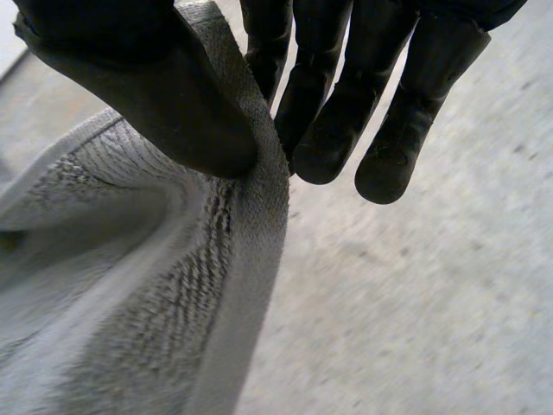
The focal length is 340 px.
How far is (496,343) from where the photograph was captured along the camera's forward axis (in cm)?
44.8

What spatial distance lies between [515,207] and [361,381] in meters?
0.335

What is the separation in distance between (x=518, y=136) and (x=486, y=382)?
14.20 inches

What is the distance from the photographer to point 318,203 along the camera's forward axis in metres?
0.561

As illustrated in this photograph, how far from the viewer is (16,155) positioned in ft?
2.312

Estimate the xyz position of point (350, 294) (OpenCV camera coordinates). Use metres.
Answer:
(0.114, 0.133, 0.506)

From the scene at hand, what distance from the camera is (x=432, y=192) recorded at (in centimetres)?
52.4

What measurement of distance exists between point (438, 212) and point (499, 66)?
0.274 m

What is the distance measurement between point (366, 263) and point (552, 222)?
26.3 cm

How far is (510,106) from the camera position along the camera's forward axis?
0.535 meters

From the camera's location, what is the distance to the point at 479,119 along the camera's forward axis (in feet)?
1.773

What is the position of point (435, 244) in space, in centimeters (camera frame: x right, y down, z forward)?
(23.9, 5.8, 50.1)

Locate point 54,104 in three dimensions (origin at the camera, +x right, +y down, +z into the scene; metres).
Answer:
(-0.478, -0.219, 0.735)

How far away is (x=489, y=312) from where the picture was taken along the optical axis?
461 millimetres

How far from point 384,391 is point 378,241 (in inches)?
8.18

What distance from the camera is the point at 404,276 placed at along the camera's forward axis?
50.1 cm

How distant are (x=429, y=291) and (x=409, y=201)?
0.448ft

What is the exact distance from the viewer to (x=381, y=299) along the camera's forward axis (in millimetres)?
496
